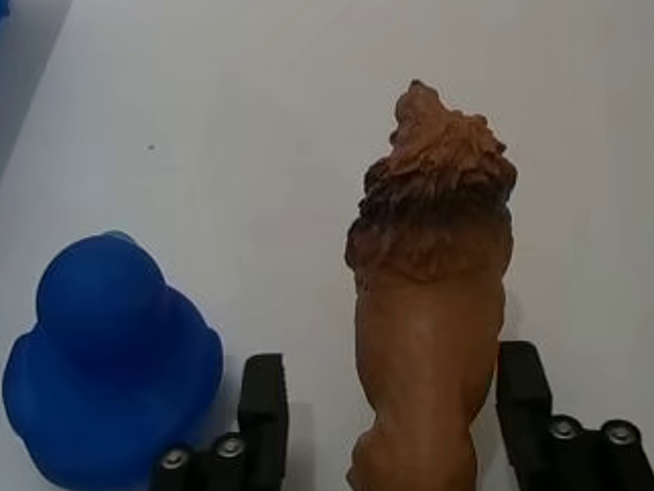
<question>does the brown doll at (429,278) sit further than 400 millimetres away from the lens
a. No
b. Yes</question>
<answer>a</answer>
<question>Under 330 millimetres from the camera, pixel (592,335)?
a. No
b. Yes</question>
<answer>b</answer>
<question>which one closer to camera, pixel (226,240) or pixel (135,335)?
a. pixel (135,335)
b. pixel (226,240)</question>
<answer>a</answer>
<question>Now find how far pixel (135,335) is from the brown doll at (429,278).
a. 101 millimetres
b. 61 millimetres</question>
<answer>b</answer>
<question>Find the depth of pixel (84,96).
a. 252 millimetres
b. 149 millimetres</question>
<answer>a</answer>
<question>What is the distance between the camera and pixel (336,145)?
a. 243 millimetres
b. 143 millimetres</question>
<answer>a</answer>
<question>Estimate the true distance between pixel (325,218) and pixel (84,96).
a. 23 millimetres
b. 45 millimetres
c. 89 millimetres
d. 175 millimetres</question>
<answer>c</answer>
